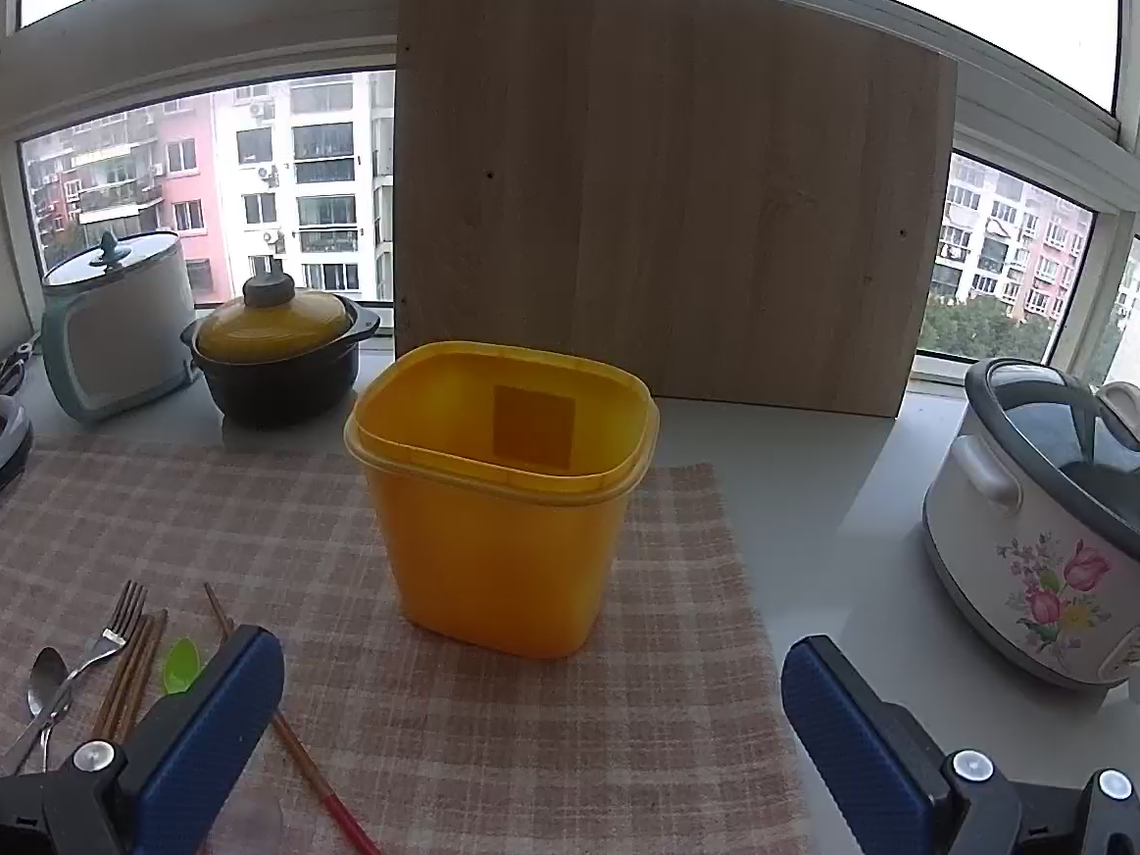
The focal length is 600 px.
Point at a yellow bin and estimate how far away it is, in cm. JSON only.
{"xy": [470, 545], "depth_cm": 28.2}
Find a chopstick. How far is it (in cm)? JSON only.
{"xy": [307, 767], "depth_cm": 26.6}
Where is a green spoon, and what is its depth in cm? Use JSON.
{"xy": [181, 665], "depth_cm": 30.3}
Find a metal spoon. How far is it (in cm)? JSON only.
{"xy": [45, 678], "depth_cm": 27.0}
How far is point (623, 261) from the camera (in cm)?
53.3
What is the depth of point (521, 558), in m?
0.279
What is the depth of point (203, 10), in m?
0.427
